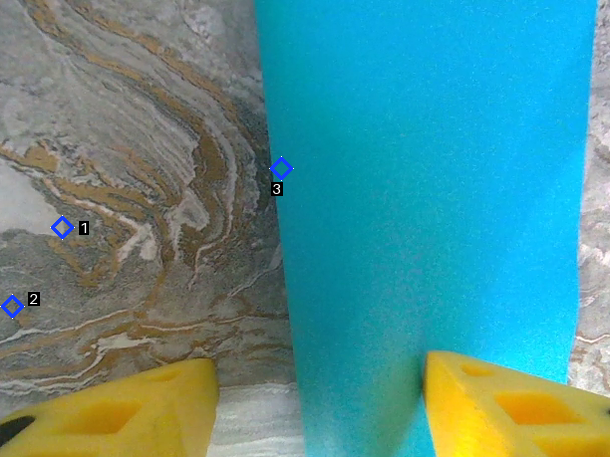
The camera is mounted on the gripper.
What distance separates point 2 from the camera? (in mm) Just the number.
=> 79
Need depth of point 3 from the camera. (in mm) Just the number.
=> 85
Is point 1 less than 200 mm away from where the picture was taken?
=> yep
